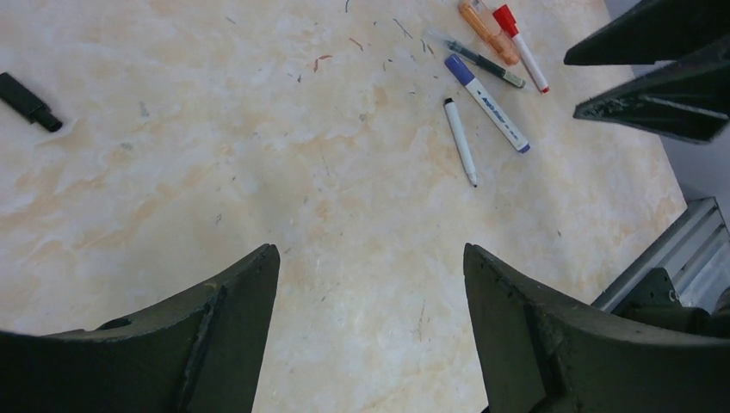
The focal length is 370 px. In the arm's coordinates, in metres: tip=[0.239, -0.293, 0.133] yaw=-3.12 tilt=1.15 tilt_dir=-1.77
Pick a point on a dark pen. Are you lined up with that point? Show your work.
Dark pen: pixel (447, 42)
Where the gripper would land if it went straight down: (293, 270)
Gap right in the picture ~ 0.137 m
Gap up in the picture ~ 0.221 m
Picture right, in the arm's axes = (cos(yaw), sin(yaw)) = (cos(-3.12), sin(-3.12)) = (-1.000, -0.022)
Picture up, in the arm's axes = (-sin(yaw), cos(yaw)) = (0.022, -1.000)
Move = gap right * picture right + gap up * picture up = 0.137 * (-1.000, -0.022) + 0.221 * (0.022, -1.000) = (-0.132, -0.224) m
Goal = tip + move = (0.239, -0.293) + (-0.132, -0.224) = (0.107, -0.517) m
Length of the move = sqrt((-0.132)**2 + (-0.224)**2) = 0.260 m
Lined up (within 0.02 m)? 0.260 >= 0.02, so no
